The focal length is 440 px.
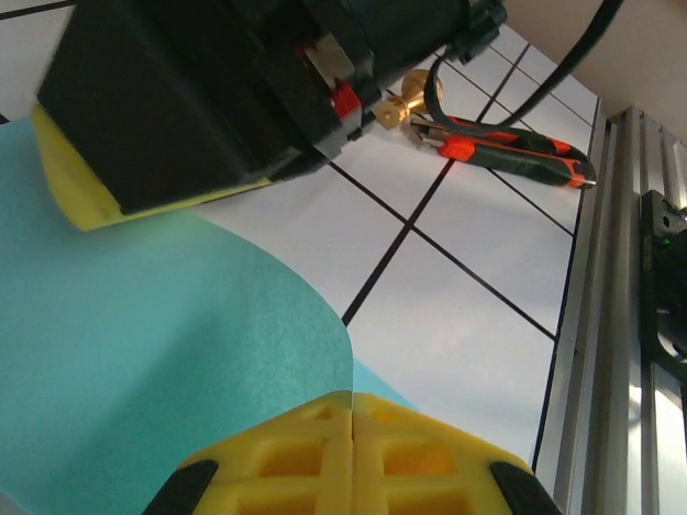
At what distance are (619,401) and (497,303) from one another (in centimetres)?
8.2

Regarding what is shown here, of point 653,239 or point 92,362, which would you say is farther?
point 653,239

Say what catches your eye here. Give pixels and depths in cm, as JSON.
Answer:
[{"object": "paper", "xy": [157, 356], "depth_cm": 14.1}]

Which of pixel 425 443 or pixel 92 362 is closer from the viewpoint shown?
pixel 425 443

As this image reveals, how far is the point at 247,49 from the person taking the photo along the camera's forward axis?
0.099 m

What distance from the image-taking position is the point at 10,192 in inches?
5.82

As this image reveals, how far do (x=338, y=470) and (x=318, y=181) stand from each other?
0.172 metres

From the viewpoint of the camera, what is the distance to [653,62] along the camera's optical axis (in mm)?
510

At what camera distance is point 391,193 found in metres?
0.239

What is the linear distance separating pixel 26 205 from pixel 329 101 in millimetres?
119

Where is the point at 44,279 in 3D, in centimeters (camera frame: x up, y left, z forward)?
(-0.7, 9.6, 13.8)

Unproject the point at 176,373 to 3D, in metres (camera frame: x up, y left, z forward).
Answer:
(-0.038, 0.055, 0.141)

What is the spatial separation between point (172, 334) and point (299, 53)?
101mm

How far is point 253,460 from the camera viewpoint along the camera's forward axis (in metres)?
0.066

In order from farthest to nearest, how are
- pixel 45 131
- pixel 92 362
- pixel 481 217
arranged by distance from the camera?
pixel 481 217, pixel 92 362, pixel 45 131

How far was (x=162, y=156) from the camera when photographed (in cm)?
10.6

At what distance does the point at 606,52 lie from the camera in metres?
0.522

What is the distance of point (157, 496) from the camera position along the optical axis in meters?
0.056
